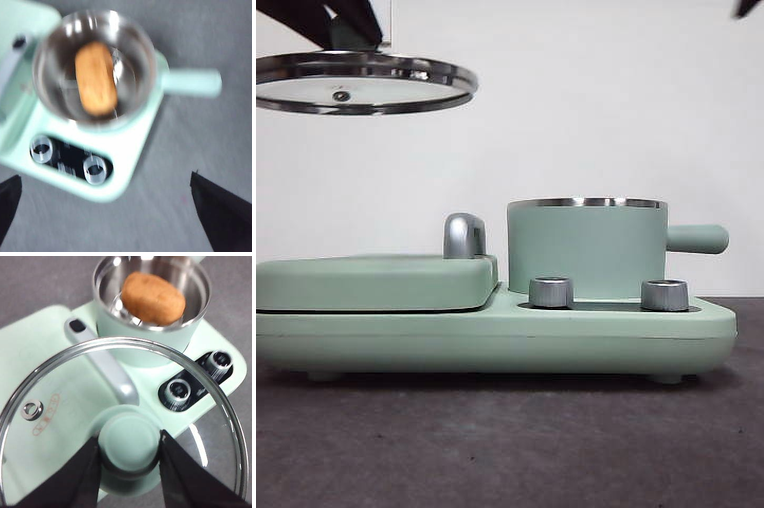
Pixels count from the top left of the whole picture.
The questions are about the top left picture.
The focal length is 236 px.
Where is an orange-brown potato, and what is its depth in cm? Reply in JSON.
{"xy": [95, 78], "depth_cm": 29.0}
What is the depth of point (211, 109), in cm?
41.3
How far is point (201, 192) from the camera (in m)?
0.110
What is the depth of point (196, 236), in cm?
38.2
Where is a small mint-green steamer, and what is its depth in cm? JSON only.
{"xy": [117, 149], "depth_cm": 35.9}
